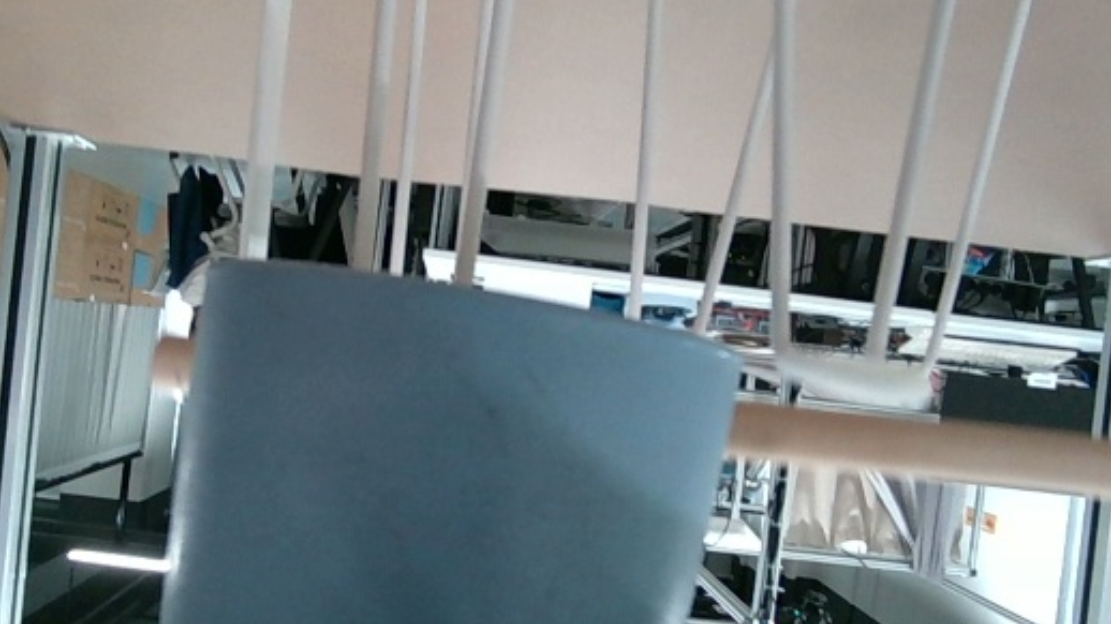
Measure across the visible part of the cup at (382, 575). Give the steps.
True size ~ 7.0 cm
Edges: (171, 550), (686, 611)
Apparent size = sqrt((686 - 171)**2 + (611 - 550)**2) = 519 px
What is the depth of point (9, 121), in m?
0.802
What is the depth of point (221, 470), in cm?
10.3
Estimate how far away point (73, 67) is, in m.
0.585
